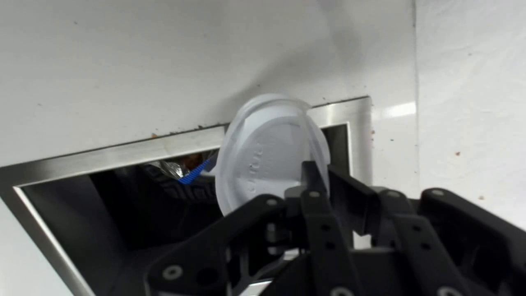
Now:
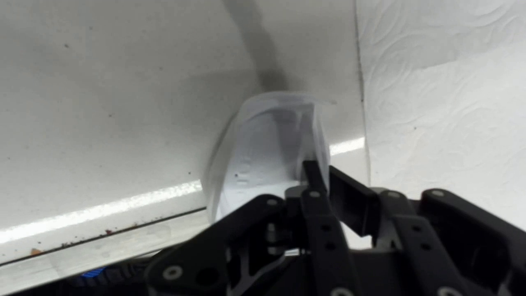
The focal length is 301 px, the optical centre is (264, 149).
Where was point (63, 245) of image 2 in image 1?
[171, 133]
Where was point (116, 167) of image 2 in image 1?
[206, 76]
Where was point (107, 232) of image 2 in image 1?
[199, 127]
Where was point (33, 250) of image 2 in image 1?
[152, 134]
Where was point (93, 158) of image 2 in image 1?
[191, 68]
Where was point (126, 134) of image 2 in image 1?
[214, 50]
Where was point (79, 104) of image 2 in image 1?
[184, 25]
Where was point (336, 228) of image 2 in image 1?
on the gripper
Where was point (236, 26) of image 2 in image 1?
out of view
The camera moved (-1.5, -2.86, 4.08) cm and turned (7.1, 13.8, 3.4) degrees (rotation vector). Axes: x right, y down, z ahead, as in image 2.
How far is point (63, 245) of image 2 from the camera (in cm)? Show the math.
Same point in image 1: (171, 133)
Lens distortion: small
Without the rotation = (171, 133) rotated by (-7.1, -13.8, -3.4) degrees = (83, 179)
Disparity in y = 179 - 245 = -66 px
Pixels from centre = 179 - 149 = 30 px
Depth = (focal length × move down - pixels from centre × move ahead) / disparity = (301 × (-2.86) - 30 × 4.08) / (-66) = (-860.86 - 122.4) / (-66) = -983.26 / (-66) = 14.9 cm
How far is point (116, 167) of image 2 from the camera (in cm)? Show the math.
Same point in image 1: (206, 76)
Lens distortion: small
Without the rotation = (206, 76) rotated by (-7.1, -13.8, -3.4) degrees = (124, 116)
Disparity in y = 116 - 167 = -51 px
Pixels from centre = 116 - 149 = -33 px
Depth = (focal length × move down - pixels from centre × move ahead) / disparity = (301 × (-2.86) - (-33) × 4.08) / (-51) = (-860.86 - (-134.64)) / (-51) = -726.22 / (-51) = 14.2 cm
